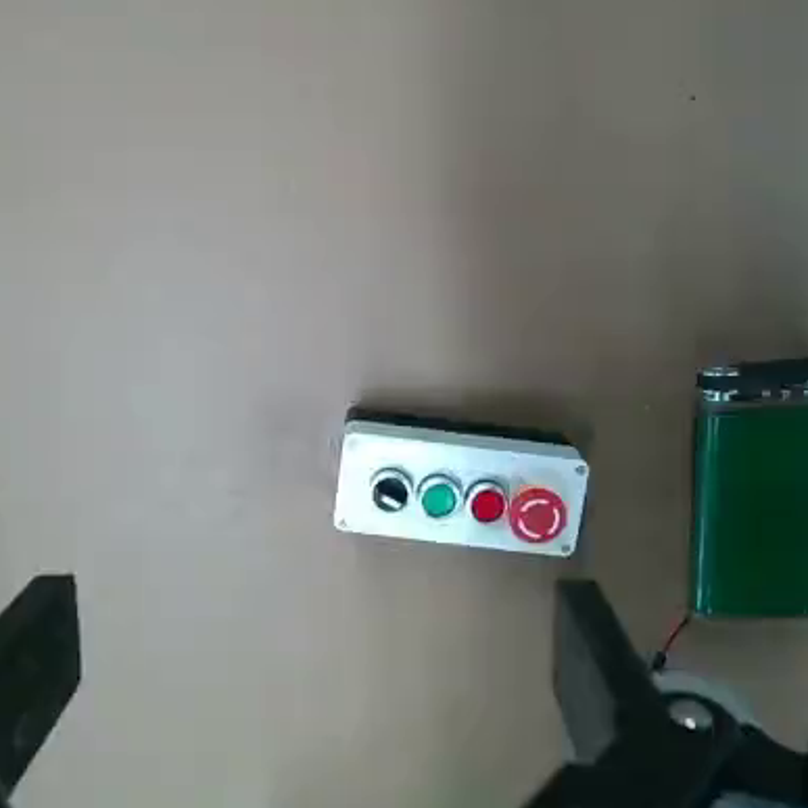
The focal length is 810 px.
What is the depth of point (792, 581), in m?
0.57
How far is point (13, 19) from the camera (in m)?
0.57
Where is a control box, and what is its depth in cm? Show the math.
Location: (418, 479)
Opposite edges: (341, 469), (584, 499)
Apparent size = √((584 − 341)² + (499 − 469)²) = 245 px
True size ≈ 16.8 cm
Depth = focal length × true size ÷ apparent size = 810 × 16.8 ÷ 245 = 55.5 cm
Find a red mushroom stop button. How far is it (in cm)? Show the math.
Location: (535, 510)
Opposite edges: (510, 514), (566, 514)
Apparent size = 566 − 510 = 56 px
True size ≈ 3.8 cm
Depth = focal length × true size ÷ apparent size = 810 × 3.8 ÷ 56 = 55.0 cm
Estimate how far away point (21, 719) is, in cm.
12.0
